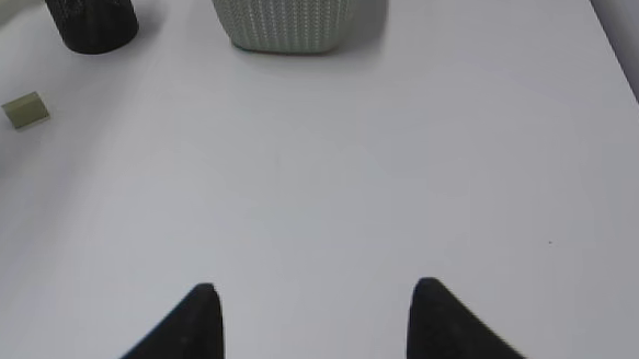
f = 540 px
**Question:** tcp to the basket @ 288,22 along the approach axis, how far
A) 0.423 m
B) 0.284 m
**Answer:** A

**Question:** gripper axis vs the basket @ 288,22: inside 0.02 m?
A) No
B) Yes
**Answer:** A

